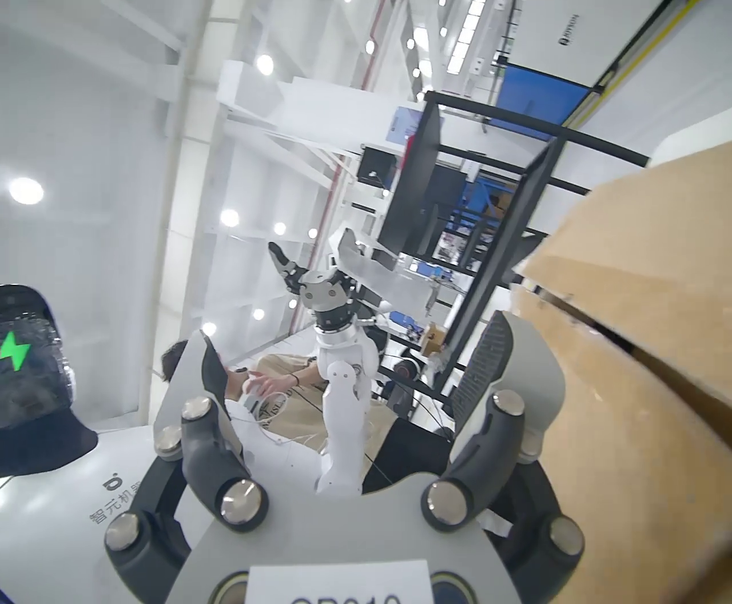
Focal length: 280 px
Roughly how far is the surface at (356, 345) from the surface at (369, 114) in the actual scene? Report lengths in centimeters. Reply in plain English. Answer: Straight line: 407.3 cm.
Which one is farther, camera-wise: the surface at (492, 422) or the surface at (369, 114)? Reply in plain English. Answer: The surface at (369, 114) is the farther one.
Find the depth of the surface at (194, 437). Report lengths in centimeters. Reply in plain English. Answer: That's 7.0 cm.
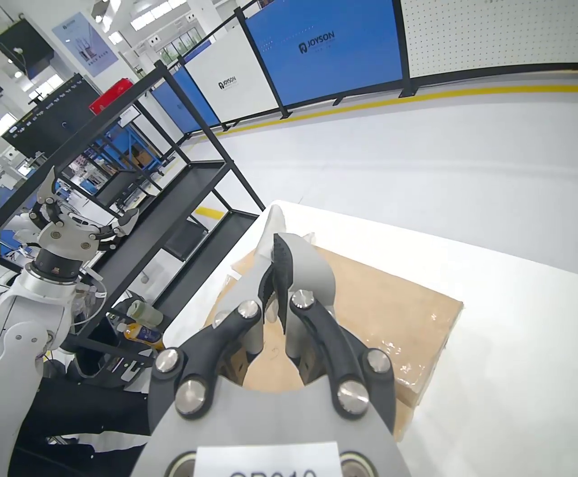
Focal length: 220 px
Roughly how far is the surface at (446, 64) from the surface at (360, 226) in the actual scene? Report lengths in centimeters. Reply in plain English. Answer: Straight line: 199.9 cm.
Which one is farther, camera-wise: the surface at (329, 371) or the surface at (446, 64)? Reply in plain English. Answer: The surface at (446, 64) is the farther one.
Find the depth of the surface at (234, 380). Report lengths in centimeters. Reply in plain English. Answer: That's 7.7 cm.
